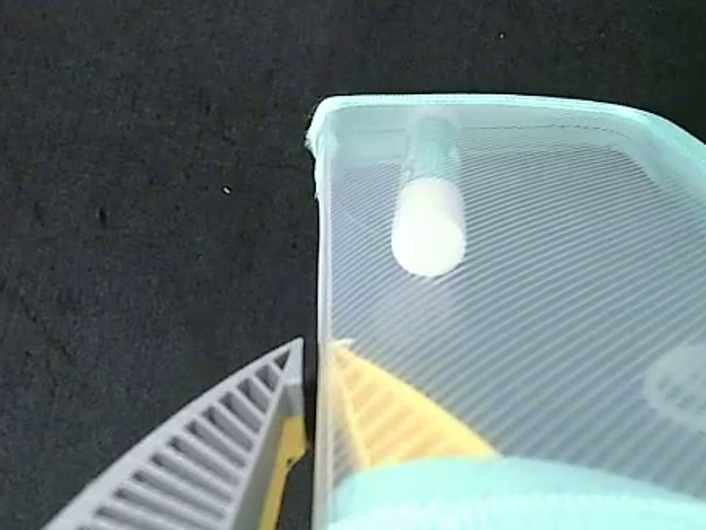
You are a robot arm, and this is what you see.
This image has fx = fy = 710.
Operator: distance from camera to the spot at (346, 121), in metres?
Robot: Maybe 0.230 metres.
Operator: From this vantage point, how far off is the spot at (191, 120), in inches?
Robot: I'd estimate 9.3 inches.
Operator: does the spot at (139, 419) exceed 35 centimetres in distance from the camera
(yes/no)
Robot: no
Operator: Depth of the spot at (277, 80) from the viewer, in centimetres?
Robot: It's roughly 23.6 centimetres from the lens.
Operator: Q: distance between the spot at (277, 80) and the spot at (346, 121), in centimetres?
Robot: My estimate is 2.8 centimetres.
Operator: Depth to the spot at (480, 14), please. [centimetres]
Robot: 23.6 centimetres, roughly.
